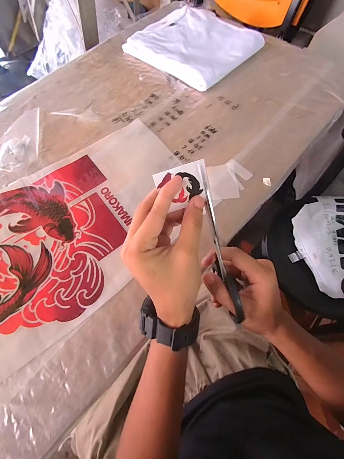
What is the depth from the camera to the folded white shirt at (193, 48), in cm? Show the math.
Edges: (122, 49), (264, 39)
Physical size across the view ≈ 33.5 cm
Apparent size = √((264 - 122)² + (49 - 39)²) = 142 px
Focal length ≈ 220 px
Distance from the camera = focal length · physical size / apparent size = 220 · 33.5 / 142 = 51.9 cm
